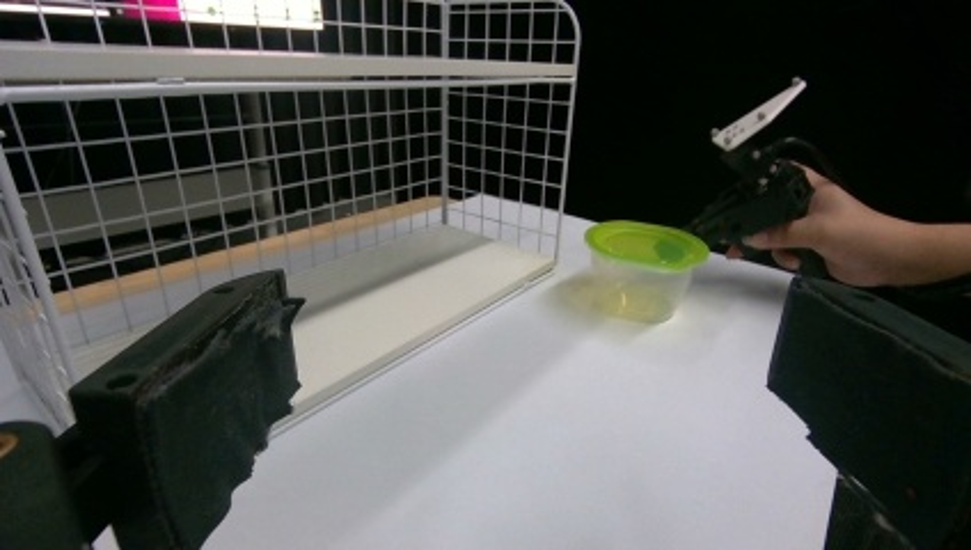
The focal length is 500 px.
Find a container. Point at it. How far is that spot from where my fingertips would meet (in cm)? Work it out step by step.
Where the fingertips would meet: pixel (530, 303), depth ≈ 11.2 cm
Container: pixel (646, 266), depth ≈ 37.9 cm
Forward = object depth − fingertip depth = 37.9 − 11.2 = 26.7 cm
Right of the fingertips ≈ 11.4 cm
Down from the fingertips ≈ -1.2 cm
Straight-line distance = √(forward² + right² + down²) = √(26.7² + 11.4² + (-1.2)²) = 29.1 cm
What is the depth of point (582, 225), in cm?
64.4
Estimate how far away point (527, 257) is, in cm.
50.5
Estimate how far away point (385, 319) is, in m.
0.38
